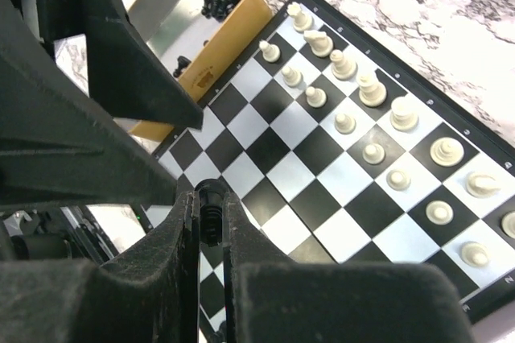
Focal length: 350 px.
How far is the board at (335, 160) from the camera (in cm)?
26.7
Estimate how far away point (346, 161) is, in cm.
27.6
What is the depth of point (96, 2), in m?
0.202
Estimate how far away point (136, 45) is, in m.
0.212
